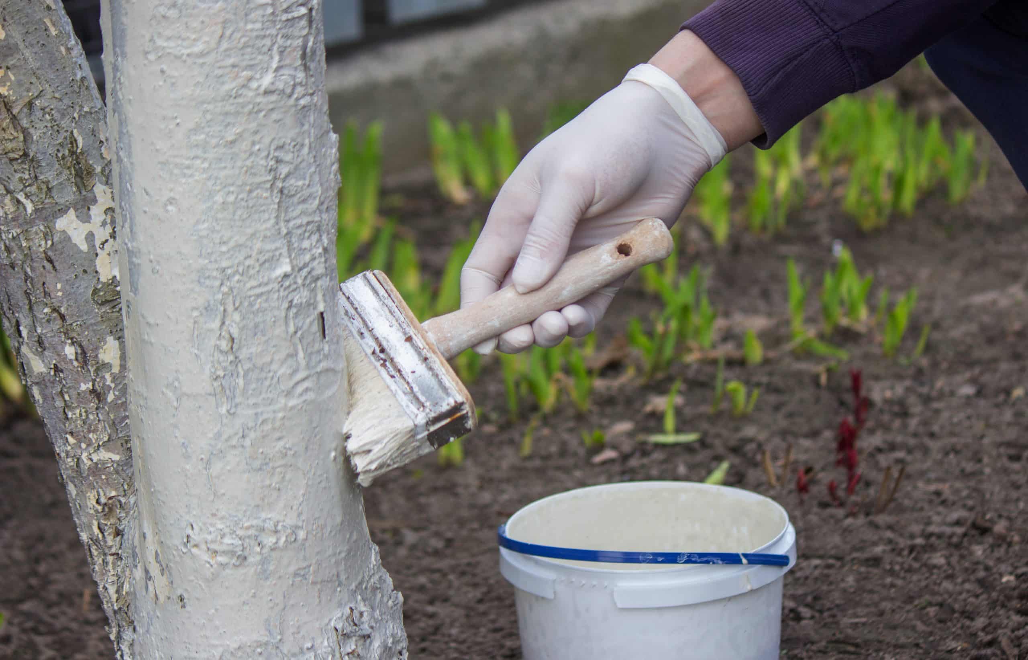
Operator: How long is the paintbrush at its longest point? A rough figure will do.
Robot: 0.21 metres
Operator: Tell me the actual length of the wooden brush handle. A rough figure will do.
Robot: 0.15 metres
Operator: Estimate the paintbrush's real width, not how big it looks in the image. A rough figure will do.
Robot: 0.10 metres
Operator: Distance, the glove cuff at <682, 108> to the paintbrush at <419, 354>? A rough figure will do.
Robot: 0.25 metres
